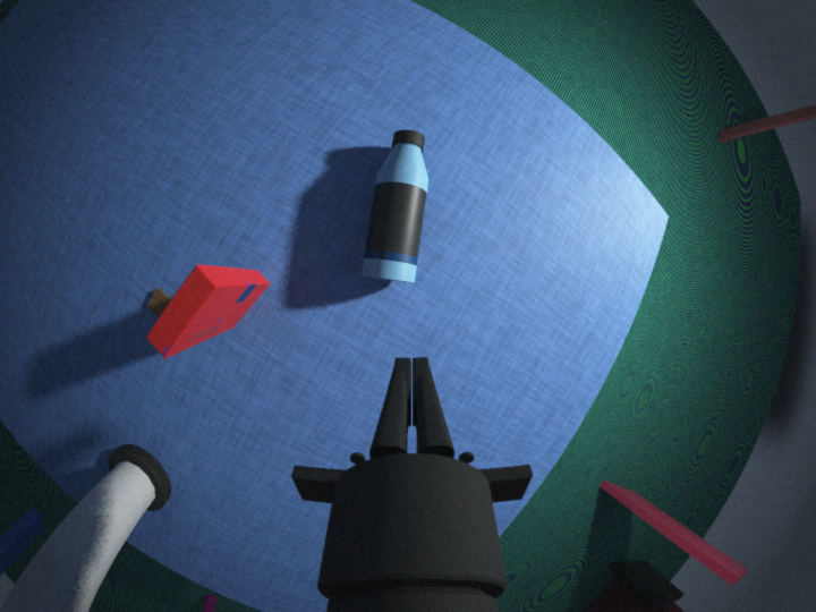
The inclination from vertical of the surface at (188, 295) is 90°.
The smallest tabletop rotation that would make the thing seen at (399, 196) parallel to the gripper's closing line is 82°.
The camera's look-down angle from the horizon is 78°.
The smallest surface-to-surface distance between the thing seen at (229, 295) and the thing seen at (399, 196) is 3.4 inches.
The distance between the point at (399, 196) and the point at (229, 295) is 6.1 inches.
